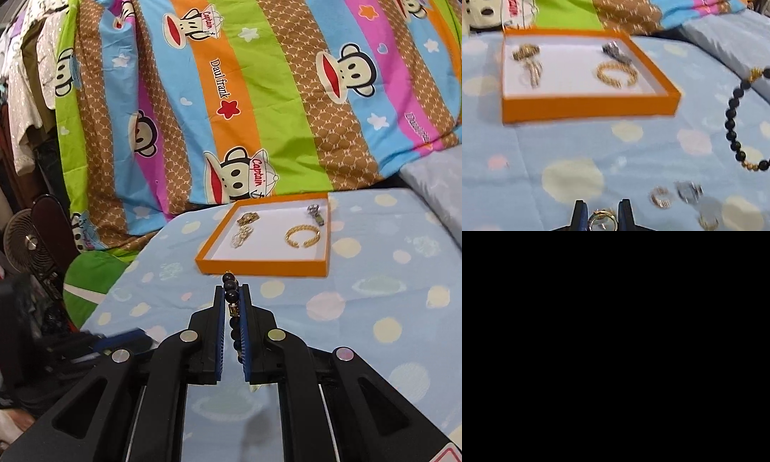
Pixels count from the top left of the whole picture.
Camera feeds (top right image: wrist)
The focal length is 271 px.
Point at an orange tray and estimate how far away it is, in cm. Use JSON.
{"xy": [588, 108], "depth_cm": 28.5}
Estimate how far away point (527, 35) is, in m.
0.403
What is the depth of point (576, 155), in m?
0.255
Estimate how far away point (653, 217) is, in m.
0.217
